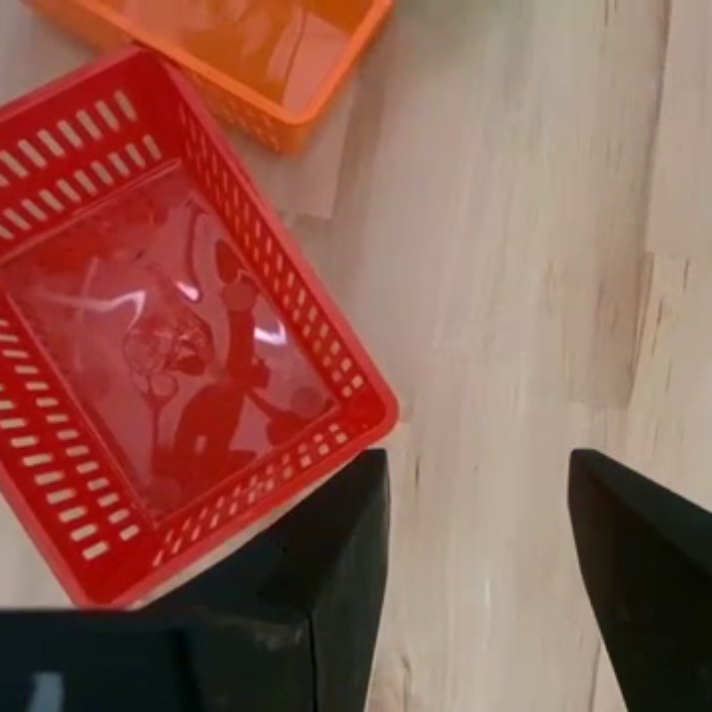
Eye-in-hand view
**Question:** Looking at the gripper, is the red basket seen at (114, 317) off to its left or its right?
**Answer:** That's left.

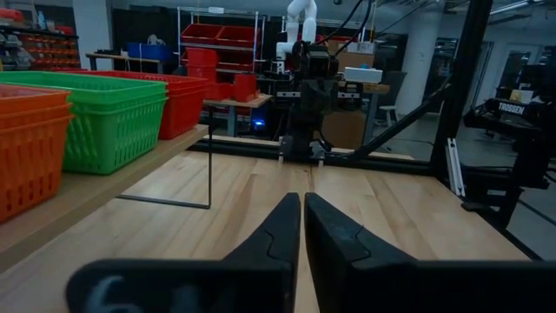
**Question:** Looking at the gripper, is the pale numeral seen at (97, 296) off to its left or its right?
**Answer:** That's left.

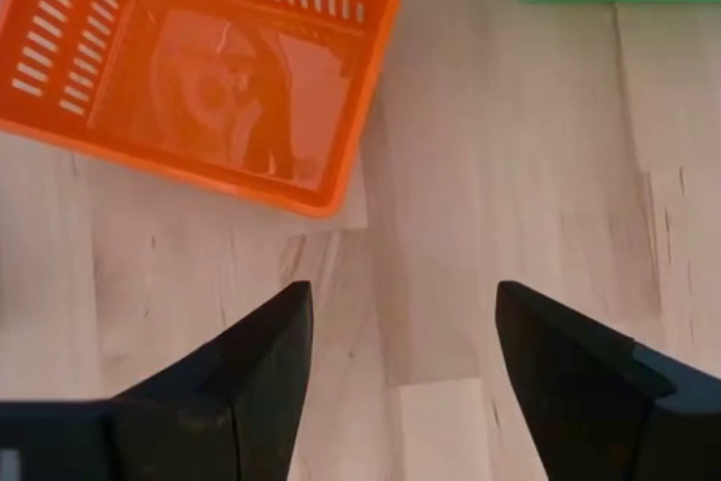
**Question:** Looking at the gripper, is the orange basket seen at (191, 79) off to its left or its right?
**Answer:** That's left.

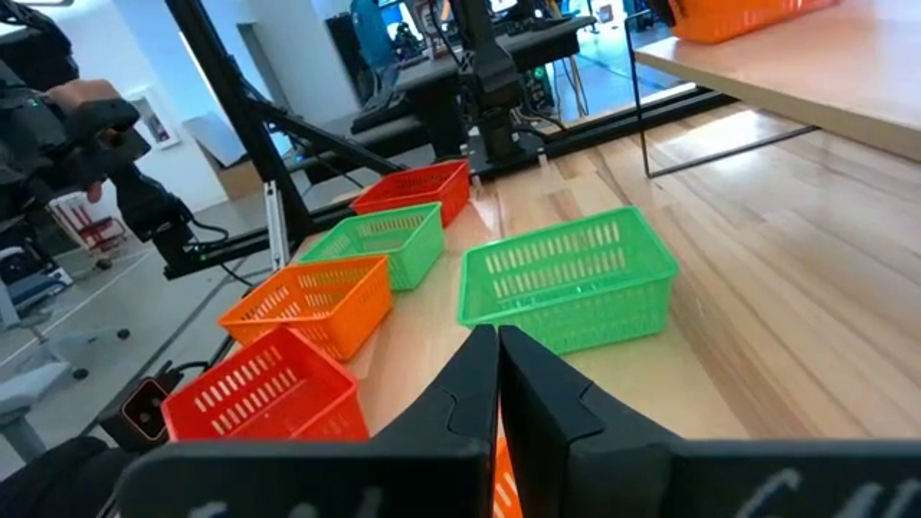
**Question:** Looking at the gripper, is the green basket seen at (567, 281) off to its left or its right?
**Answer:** That's right.

